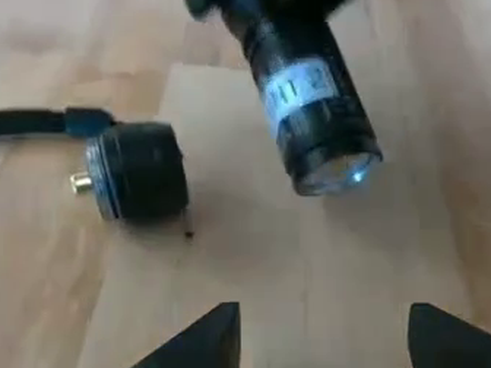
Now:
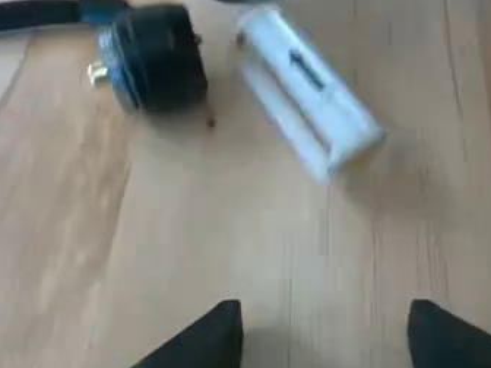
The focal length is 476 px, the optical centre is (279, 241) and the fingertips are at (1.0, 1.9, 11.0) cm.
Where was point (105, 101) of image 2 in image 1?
[84, 212]
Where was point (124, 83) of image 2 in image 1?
[106, 192]
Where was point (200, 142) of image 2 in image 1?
[178, 252]
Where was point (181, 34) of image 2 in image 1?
[167, 148]
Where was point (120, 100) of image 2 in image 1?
[100, 208]
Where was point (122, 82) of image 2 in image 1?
[104, 191]
